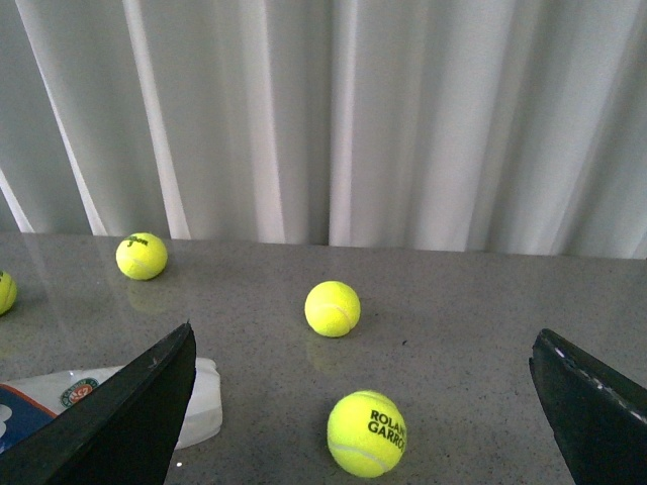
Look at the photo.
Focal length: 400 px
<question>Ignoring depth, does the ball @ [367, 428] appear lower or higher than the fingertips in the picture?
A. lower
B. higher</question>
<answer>A.</answer>
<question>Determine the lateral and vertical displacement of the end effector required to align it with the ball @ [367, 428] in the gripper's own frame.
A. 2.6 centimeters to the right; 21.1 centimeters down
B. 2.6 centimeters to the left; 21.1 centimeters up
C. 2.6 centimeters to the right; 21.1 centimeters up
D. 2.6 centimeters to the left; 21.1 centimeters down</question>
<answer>A.</answer>
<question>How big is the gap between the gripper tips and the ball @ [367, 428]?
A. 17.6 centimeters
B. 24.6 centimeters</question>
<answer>B.</answer>
